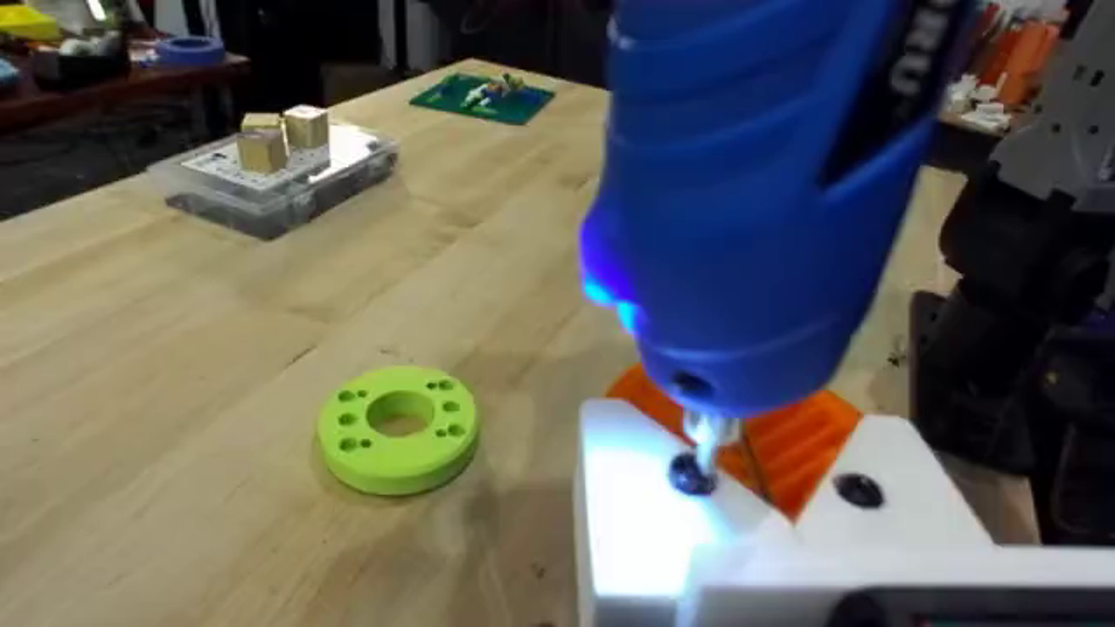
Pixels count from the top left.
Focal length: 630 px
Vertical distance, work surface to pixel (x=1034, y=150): 17.8 centimeters
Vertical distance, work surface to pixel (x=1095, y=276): 12.2 centimeters
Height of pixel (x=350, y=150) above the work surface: 2.9 centimeters
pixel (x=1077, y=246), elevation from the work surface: 13.4 centimeters
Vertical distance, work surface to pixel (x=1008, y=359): 4.7 centimeters
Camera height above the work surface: 28.4 centimeters
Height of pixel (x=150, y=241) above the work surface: 0.0 centimeters
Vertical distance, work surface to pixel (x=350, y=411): 2.0 centimeters
